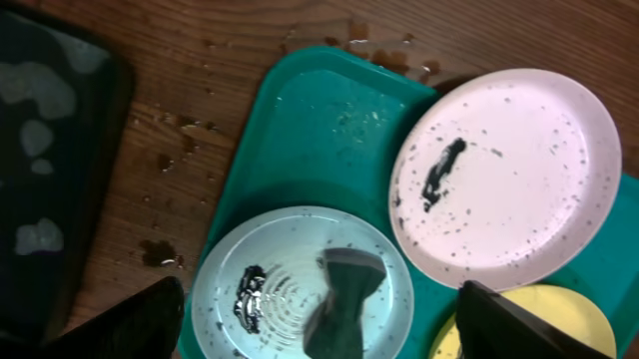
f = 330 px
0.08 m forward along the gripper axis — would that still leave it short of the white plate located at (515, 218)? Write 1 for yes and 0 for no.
1
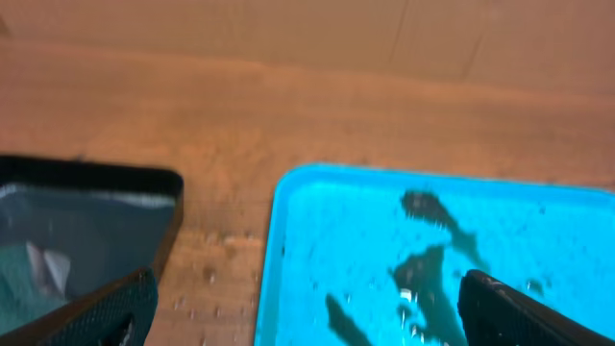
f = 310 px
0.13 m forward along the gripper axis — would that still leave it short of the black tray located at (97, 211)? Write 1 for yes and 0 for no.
1
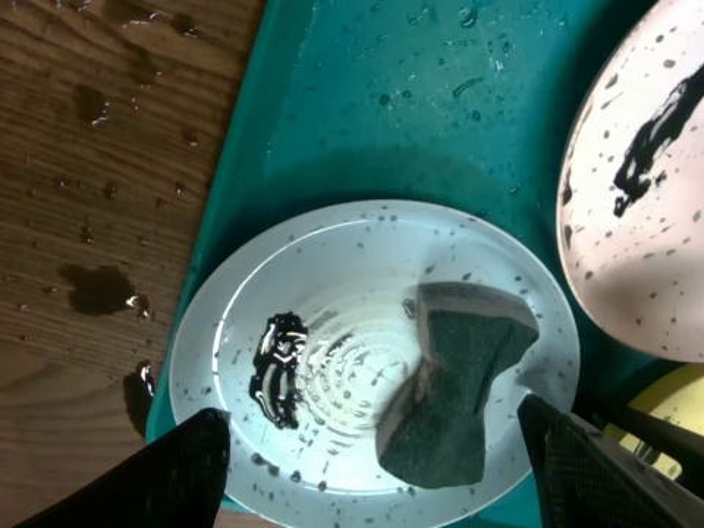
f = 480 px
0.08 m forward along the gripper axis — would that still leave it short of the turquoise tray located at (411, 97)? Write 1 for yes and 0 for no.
1
